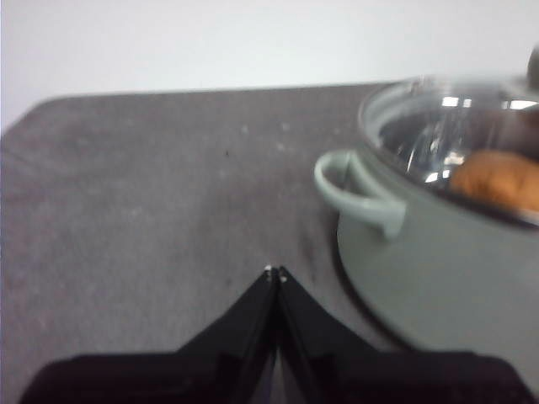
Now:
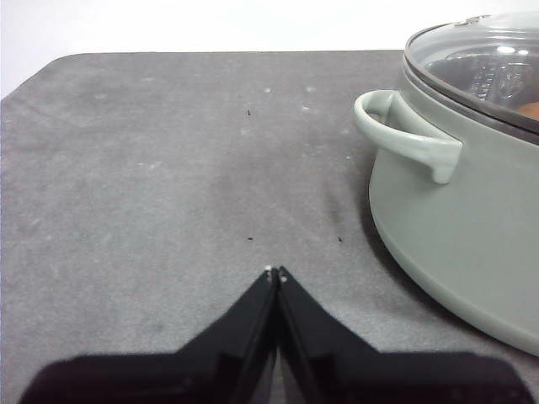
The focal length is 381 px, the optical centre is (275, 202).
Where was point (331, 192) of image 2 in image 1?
[304, 232]
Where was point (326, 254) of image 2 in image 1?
hidden
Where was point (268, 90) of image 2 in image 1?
[245, 130]
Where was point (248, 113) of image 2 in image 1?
[227, 154]
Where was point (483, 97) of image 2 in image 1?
[434, 145]
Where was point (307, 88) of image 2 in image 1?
[283, 127]
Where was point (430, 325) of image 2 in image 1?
hidden
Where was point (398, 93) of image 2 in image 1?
[355, 152]
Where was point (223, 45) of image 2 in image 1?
[202, 84]
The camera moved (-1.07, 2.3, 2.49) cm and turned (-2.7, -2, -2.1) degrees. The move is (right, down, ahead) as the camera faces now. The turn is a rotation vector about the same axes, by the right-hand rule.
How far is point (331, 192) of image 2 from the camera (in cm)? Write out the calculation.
Match in image 1: (304, 232)
Lens distortion: small
With the camera's turn undone = (304, 232) rotated by (2.7, 2, 2.1) degrees = (317, 215)
Parallax in y = 215 − 192 = 23 px
Pixels from centre = 215 − 202 = 13 px
Depth = (focal length × move down − pixels from centre × move ahead) ÷ parallax = (381 × 2.3 − 13 × 2.49) ÷ 23 = (876.3 − 32.37) ÷ 23 = 843.93 ÷ 23 = 36.7 cm
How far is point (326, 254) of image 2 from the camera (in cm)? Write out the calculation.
Match in image 1: hidden, so can't triangulate
Depth ≈ 29.1 cm
